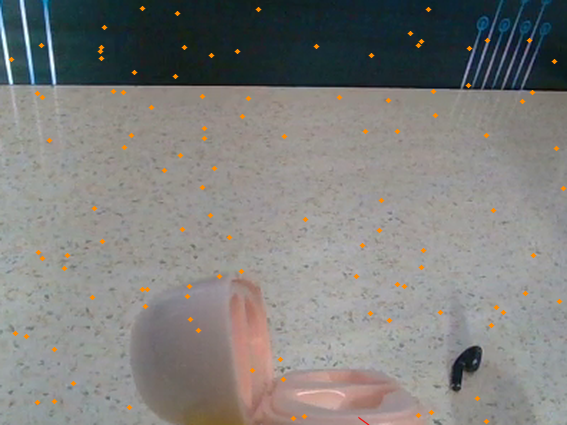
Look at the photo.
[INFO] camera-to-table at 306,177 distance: 0.495 m
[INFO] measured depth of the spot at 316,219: 0.444 m
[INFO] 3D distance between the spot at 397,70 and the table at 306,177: 0.283 m
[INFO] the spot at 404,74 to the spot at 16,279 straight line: 0.527 m
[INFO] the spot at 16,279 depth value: 0.346 m
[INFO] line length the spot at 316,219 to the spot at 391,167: 0.128 m
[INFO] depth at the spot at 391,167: 0.534 m
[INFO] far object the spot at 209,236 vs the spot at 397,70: the spot at 397,70
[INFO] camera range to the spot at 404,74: 0.711 m
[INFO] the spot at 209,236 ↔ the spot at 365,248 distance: 0.117 m
